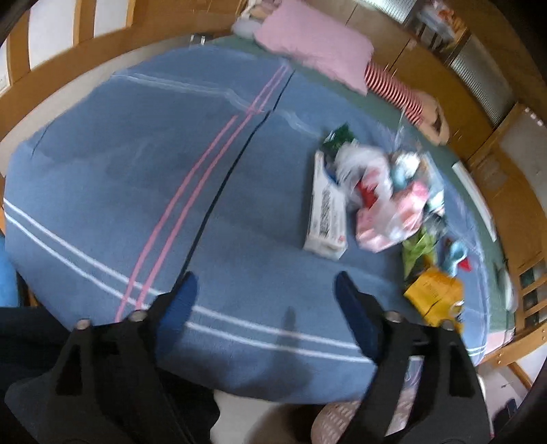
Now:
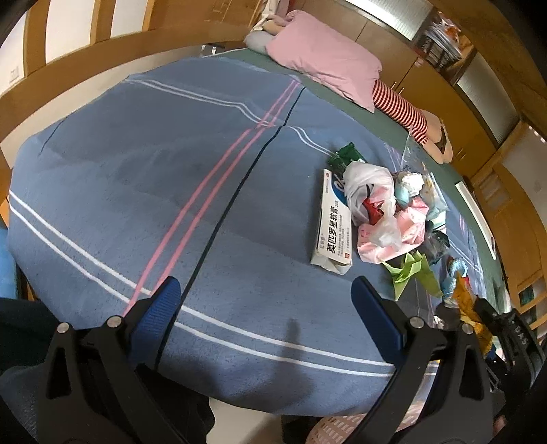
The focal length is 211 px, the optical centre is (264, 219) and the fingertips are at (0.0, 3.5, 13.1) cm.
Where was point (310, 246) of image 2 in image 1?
[303, 231]
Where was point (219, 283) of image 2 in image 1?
[212, 273]
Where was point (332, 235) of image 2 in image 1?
[325, 219]
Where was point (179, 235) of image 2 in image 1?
[169, 226]
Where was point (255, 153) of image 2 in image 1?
[244, 140]
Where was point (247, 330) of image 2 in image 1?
[241, 319]
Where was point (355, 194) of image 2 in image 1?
[348, 177]
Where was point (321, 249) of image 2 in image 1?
[313, 234]
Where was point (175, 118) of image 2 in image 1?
[162, 109]
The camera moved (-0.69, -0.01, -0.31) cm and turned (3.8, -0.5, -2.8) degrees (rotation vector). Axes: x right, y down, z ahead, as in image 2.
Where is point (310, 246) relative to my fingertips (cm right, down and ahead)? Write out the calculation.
Match in image 1: (303, 231)
Lens distortion: small
With the camera's turn undone = (303, 231) rotated by (-3.8, 0.5, 2.8) degrees = (304, 247)
Shift in x = 304 - 310 = -6 px, too small to triangulate
Depth ≈ 20.9 cm
Right of the camera = (x - centre x) · depth / focal length = (310 - 264) · 20.9 / 211 = 4.6 cm
Down from the camera = (y - centre y) · depth / focal length = (246 - 219) · 20.9 / 211 = 2.7 cm
Offset = (right, down, depth) - fingertips = (4.6, 2.7, 20.9) - (0.0, 3.5, 13.1) = (4.6, -0.8, 7.8) cm
Between the fingers? no
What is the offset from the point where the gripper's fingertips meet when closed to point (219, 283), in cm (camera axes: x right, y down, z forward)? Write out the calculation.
Match in image 1: (212, 273)
Lens distortion: small
With the camera's turn undone = (212, 273) rotated by (-3.8, 0.5, 2.8) degrees = (210, 285)
Shift in x = 210 - 219 = -9 px, too small to triangulate
Depth ≈ 15.7 cm
Right of the camera ≈ -3.6 cm
Down from the camera ≈ 5.0 cm
Offset = (right, down, depth) - fingertips = (-3.6, 5.0, 15.7) - (0.0, 3.5, 13.1) = (-3.6, 1.5, 2.6) cm
Between the fingers? no
